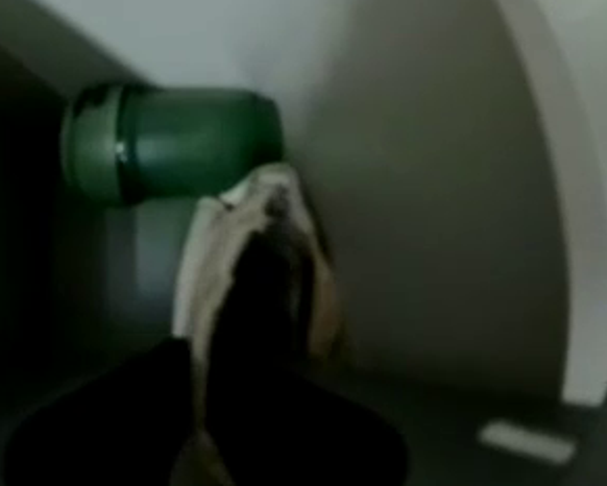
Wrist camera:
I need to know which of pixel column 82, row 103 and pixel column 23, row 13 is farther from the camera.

Pixel column 82, row 103

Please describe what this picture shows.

The dim, blurry picture shows a worn, pale-edged gripper with a dark interior reaching towards a green cylindrical object that lies on its side against a grey and white background.

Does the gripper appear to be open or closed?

It appears closed.

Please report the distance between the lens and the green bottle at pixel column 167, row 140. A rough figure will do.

Around 0.17 meters

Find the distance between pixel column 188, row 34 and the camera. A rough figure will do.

Around 0.14 meters

